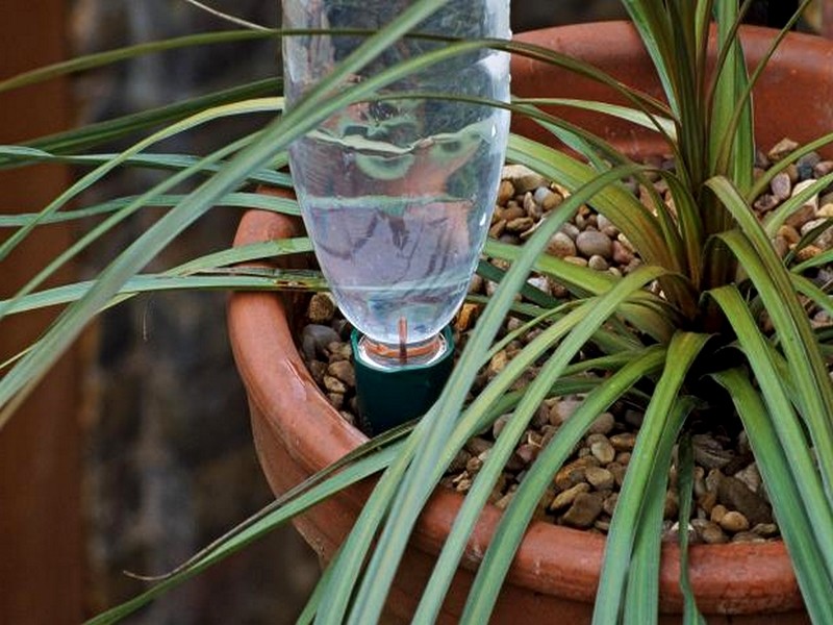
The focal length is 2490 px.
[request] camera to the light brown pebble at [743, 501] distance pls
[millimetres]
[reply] 863
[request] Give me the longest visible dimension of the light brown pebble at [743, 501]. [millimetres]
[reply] 22
